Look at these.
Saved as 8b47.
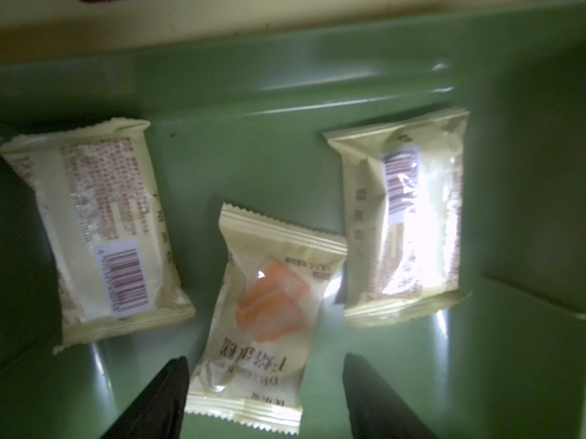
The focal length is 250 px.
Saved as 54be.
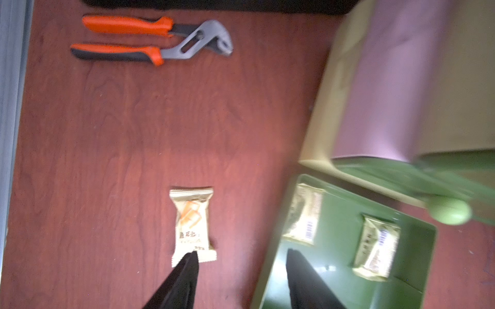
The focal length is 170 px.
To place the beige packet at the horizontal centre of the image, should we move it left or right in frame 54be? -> left
